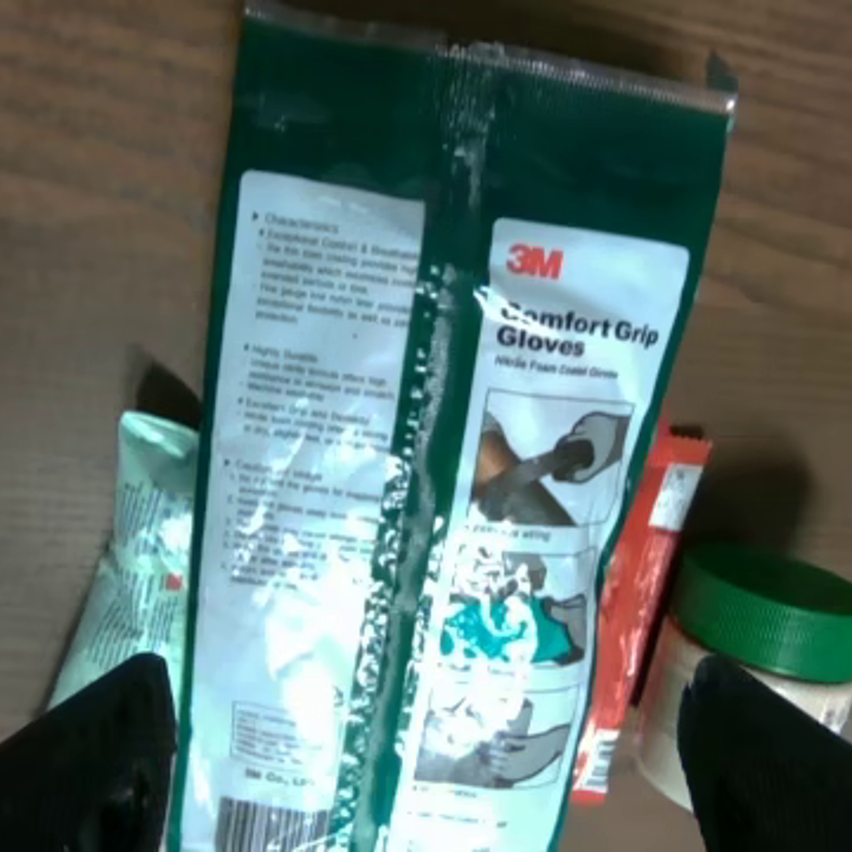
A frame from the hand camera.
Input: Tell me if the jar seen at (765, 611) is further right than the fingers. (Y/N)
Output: Y
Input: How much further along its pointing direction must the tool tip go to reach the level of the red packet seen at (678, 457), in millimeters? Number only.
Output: 178
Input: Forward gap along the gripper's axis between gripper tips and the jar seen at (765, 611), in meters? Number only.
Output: 0.126
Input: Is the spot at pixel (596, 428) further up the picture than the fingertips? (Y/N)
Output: Y
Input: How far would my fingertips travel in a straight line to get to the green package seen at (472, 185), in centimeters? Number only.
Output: 15.3
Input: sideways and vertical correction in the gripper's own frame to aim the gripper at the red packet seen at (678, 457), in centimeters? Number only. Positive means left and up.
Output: -9.4, -6.2
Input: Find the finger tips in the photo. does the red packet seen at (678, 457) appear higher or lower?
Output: higher
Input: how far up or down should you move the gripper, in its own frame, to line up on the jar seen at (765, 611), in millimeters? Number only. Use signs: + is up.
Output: -91
